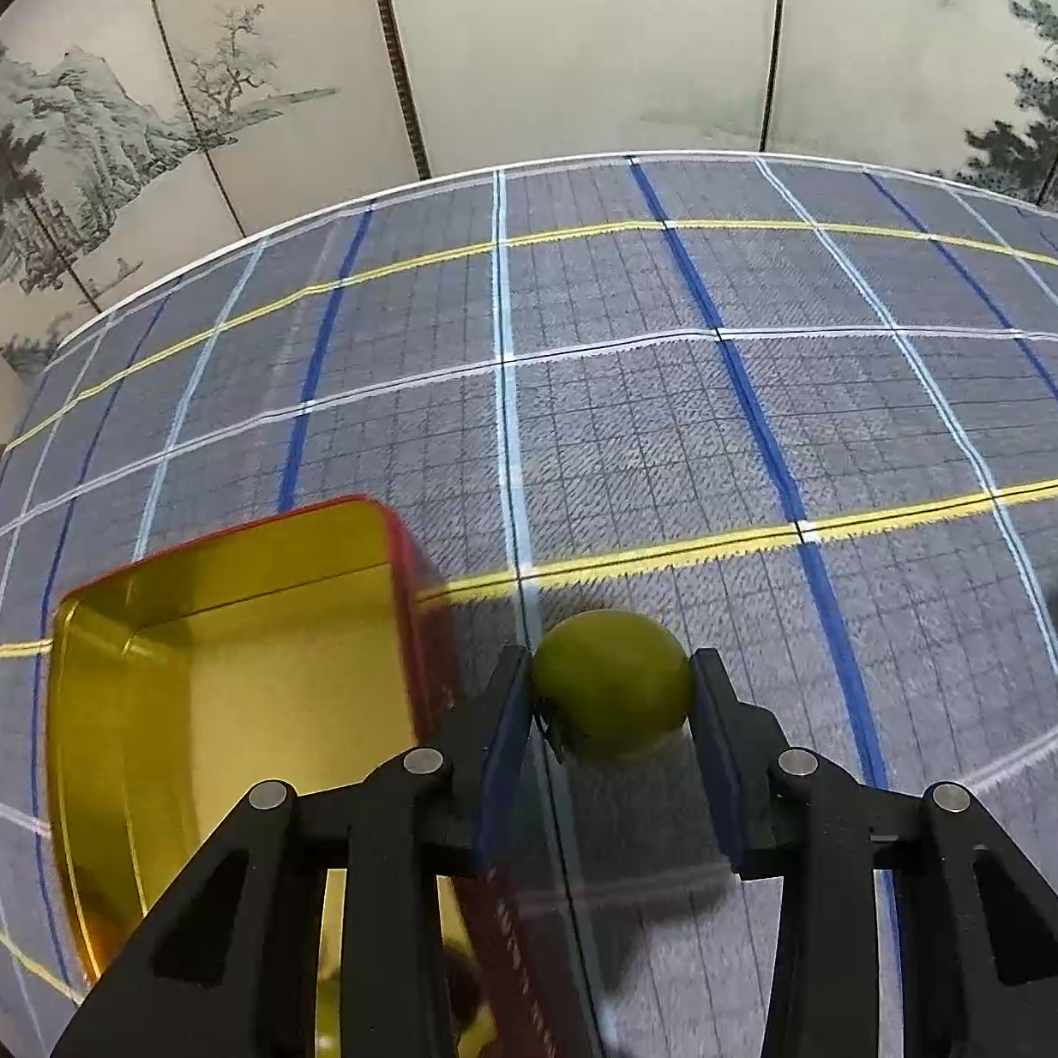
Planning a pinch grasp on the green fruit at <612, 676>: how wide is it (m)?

0.033 metres.

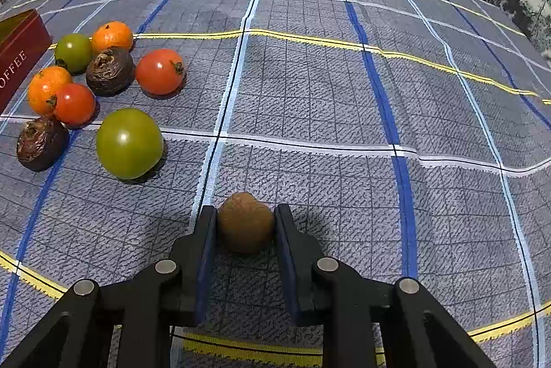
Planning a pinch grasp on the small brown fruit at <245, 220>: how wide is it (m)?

0.025 metres.

